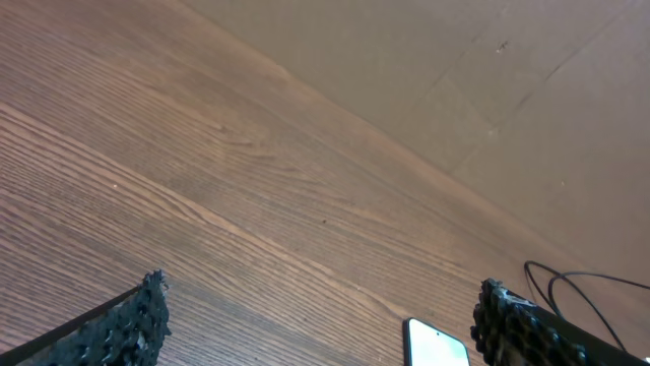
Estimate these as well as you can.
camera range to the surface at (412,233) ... 44.9 centimeters
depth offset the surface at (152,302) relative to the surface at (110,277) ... -12.6 centimeters
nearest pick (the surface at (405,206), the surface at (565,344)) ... the surface at (565,344)
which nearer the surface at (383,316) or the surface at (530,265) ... the surface at (383,316)
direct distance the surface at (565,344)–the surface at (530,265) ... 62.1 centimeters
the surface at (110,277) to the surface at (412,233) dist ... 35.0 centimeters
